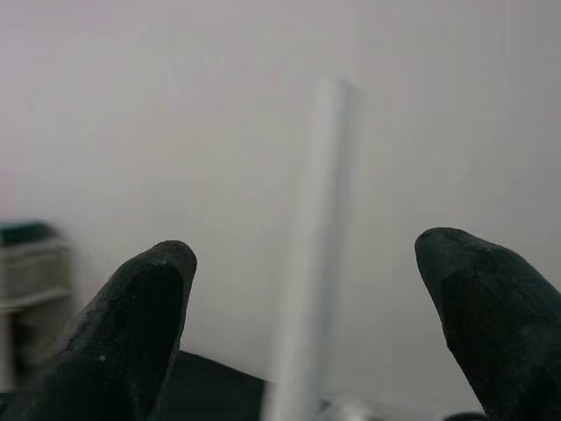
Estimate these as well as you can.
How far from the camera would you say point <117, 54> is?
A. 152.9 centimeters B. 80.8 centimeters C. 42.7 centimeters D. 22.5 centimeters
Answer:
B
how much deeper in the frame is point <132, 59> than point <123, 276>
A. 38.0 centimeters B. 72.7 centimeters
Answer:
B
the depth at point <258, 146>?
A. 126.6 centimeters B. 369.0 centimeters C. 216.2 centimeters D. 74.2 centimeters
Answer:
D
What depth does the camera see point <151, 322> at?
A. 3.7 centimeters B. 6.9 centimeters
Answer:
B
Please tell me the depth of point <458, 285> as seen from the camera.
A. 4.8 centimeters B. 7.7 centimeters
Answer:
B
At what distance from the camera does point <442, 255> appear?
A. 5.0 centimeters B. 8.7 centimeters C. 2.9 centimeters
Answer:
B
